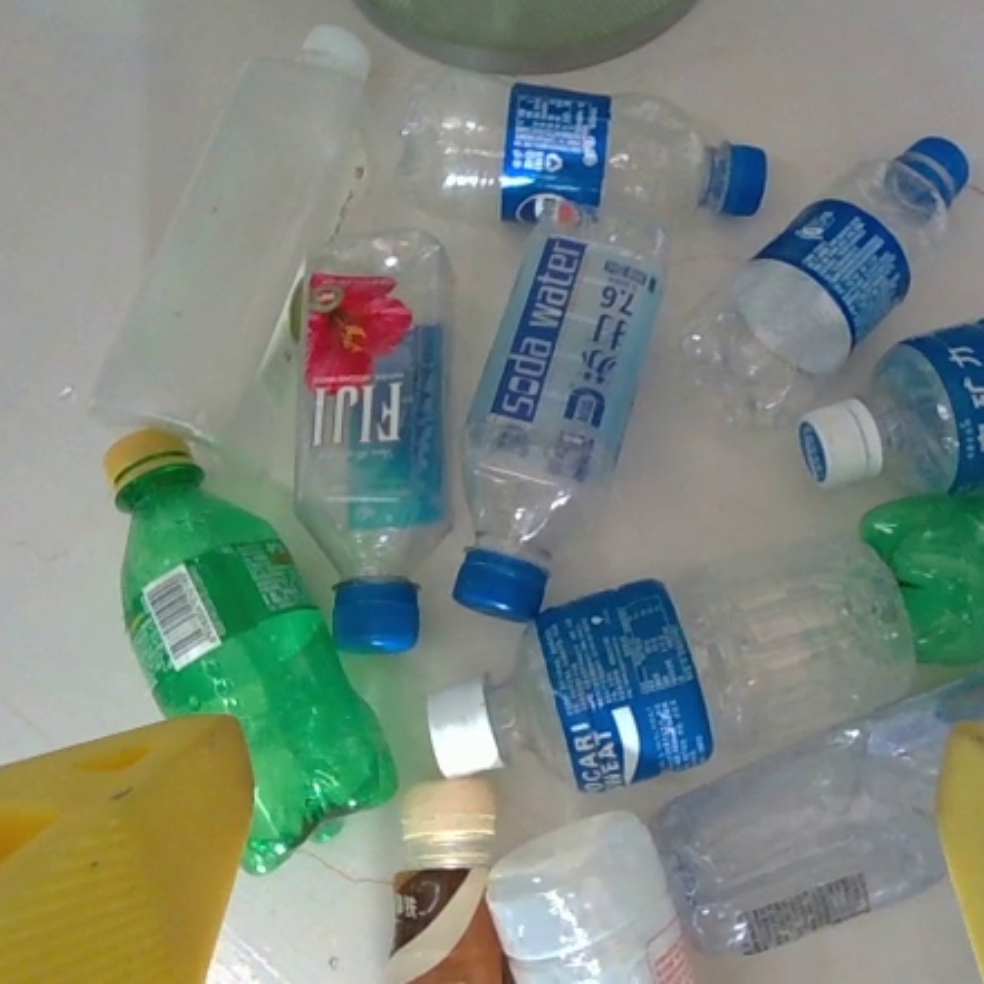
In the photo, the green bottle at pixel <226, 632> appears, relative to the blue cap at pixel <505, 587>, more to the left.
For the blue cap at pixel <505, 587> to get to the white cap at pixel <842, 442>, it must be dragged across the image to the right.
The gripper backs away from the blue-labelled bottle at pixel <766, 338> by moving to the left.
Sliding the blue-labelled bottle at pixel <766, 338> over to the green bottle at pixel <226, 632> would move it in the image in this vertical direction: down.
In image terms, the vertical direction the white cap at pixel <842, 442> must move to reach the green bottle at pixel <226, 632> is down.
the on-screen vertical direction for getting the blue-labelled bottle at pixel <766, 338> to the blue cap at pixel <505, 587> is down
